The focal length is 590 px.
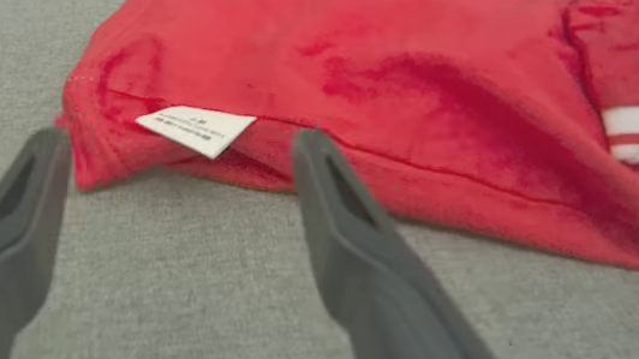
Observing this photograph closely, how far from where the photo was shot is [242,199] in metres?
0.195

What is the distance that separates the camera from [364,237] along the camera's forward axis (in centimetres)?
8.4

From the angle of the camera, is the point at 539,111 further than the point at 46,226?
Yes

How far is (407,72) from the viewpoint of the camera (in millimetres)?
205

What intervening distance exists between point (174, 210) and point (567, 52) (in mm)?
146

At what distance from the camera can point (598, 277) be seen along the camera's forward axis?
19.9cm

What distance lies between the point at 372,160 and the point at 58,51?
0.150 m

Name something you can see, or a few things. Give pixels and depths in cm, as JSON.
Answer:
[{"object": "label", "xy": [196, 127], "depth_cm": 17.6}, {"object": "garment", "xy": [394, 89], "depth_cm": 20.4}]

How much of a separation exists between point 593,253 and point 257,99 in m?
0.113

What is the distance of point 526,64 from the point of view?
8.22 inches

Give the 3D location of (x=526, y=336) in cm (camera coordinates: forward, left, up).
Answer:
(18.0, -5.5, -4.2)

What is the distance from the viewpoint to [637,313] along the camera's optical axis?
7.58 inches

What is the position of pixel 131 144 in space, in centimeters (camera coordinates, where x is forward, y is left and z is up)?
(17.9, 5.9, 1.1)

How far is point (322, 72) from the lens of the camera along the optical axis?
0.671ft

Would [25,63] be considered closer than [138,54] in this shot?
No

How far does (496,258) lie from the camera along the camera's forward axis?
0.197 m

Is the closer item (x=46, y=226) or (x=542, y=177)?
(x=46, y=226)

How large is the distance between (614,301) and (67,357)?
0.155 m
